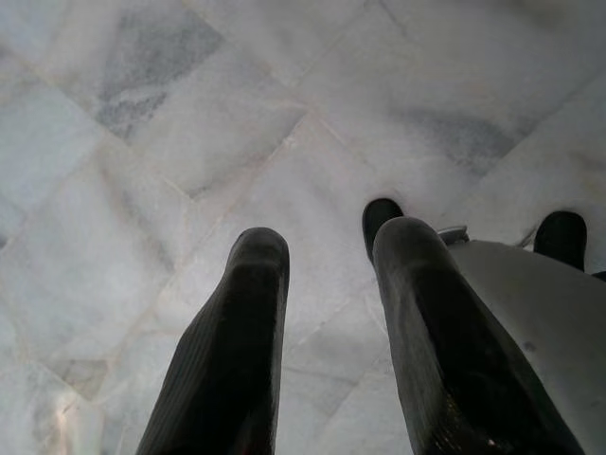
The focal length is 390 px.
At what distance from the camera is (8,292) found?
744mm

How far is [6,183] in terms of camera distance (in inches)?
28.13

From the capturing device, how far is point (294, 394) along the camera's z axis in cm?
69.0

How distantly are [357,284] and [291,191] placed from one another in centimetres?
19.3

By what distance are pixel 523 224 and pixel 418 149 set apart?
20.6 centimetres

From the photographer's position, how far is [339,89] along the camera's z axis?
61.7cm

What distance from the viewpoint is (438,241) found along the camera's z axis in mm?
91

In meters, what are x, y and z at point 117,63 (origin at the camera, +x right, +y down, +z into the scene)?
(-0.323, -0.280, 0.658)

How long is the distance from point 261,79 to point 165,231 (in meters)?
0.313

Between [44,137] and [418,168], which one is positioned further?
[44,137]

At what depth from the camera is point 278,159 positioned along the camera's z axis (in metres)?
0.642

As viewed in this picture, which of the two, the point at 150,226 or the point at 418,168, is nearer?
the point at 418,168

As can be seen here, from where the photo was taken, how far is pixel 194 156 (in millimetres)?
660

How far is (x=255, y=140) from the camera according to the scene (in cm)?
64.3

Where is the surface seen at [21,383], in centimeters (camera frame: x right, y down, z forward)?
(-57.0, 31.7, 76.7)

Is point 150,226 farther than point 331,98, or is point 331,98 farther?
point 150,226

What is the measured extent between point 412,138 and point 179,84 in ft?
1.307

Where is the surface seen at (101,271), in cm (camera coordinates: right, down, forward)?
(-37.9, 8.5, 71.2)

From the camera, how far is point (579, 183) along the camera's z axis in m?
0.593

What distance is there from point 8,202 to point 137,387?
0.427 metres

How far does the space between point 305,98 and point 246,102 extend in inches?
3.87
